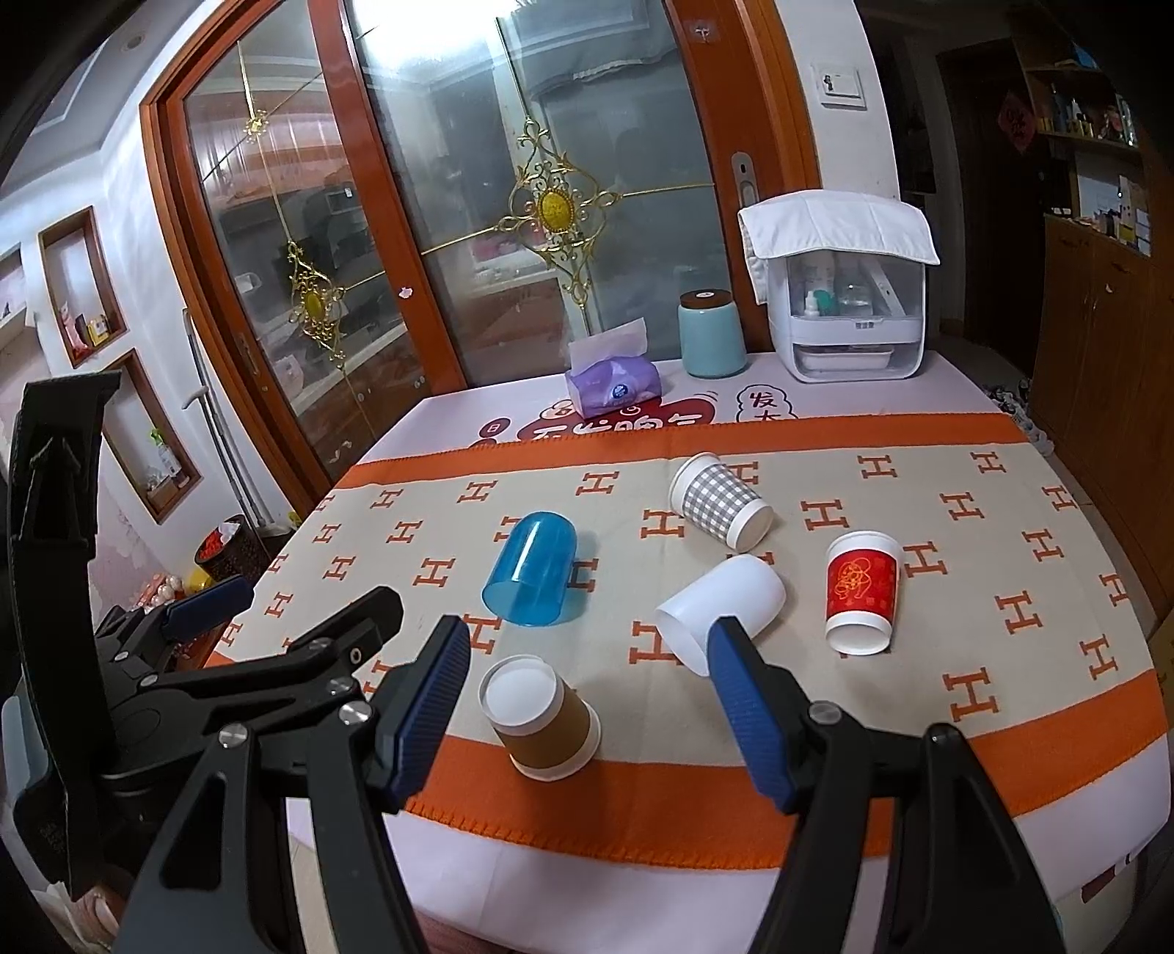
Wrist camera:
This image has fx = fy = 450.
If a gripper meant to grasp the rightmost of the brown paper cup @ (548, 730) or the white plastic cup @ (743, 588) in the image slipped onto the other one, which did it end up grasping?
the brown paper cup
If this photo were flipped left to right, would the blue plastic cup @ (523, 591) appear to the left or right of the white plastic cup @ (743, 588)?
right
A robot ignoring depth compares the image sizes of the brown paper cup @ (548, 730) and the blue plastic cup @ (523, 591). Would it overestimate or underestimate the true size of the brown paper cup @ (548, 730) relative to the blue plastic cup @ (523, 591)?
overestimate
